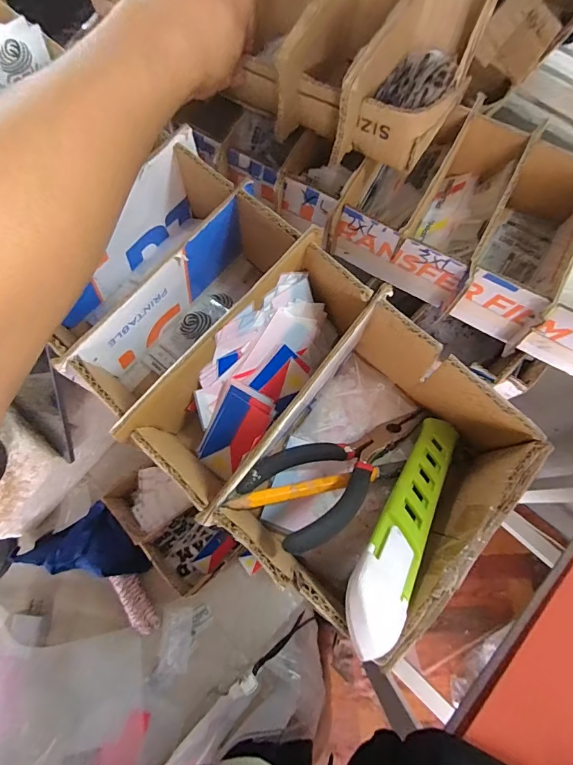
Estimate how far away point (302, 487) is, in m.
0.233
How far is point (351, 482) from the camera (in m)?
0.239
